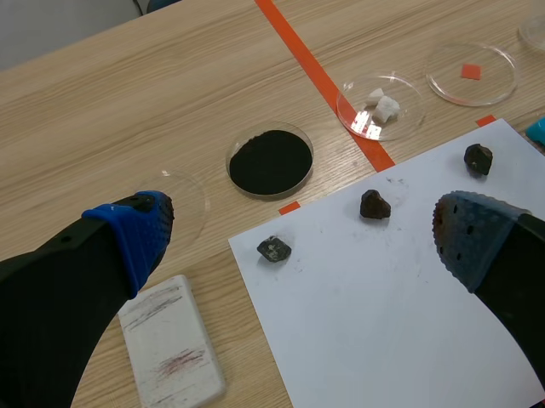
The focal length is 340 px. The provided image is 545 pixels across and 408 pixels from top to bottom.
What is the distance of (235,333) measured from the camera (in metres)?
0.271

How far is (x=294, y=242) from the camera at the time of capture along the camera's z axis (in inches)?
11.77

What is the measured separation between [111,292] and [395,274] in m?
0.240

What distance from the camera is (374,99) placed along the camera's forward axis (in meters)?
0.350

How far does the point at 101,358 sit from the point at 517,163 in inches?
15.95

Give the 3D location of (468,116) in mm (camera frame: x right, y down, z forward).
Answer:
(196, -96, 337)

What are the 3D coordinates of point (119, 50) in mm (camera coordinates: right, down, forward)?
(-214, -220, 457)

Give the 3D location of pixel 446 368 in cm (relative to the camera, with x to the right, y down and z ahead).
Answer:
(12.4, 11.6, 24.1)

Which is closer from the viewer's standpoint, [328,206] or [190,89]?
[328,206]

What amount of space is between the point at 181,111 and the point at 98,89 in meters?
0.130

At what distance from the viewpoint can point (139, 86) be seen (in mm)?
418

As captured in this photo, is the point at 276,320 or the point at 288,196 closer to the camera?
the point at 276,320

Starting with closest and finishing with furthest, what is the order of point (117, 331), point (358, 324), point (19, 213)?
point (358, 324) → point (117, 331) → point (19, 213)

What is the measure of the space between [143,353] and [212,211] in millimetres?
135

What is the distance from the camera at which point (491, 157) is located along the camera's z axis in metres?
0.296

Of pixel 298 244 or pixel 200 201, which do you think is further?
pixel 200 201

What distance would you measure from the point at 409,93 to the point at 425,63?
51 millimetres

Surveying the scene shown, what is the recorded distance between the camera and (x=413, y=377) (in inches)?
9.50

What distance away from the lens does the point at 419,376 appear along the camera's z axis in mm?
241

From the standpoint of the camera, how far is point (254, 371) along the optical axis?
0.840ft

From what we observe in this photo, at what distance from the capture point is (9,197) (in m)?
0.364

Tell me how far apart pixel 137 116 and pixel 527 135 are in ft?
1.362

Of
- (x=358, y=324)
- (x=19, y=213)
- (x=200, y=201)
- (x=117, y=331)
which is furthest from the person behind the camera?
(x=19, y=213)
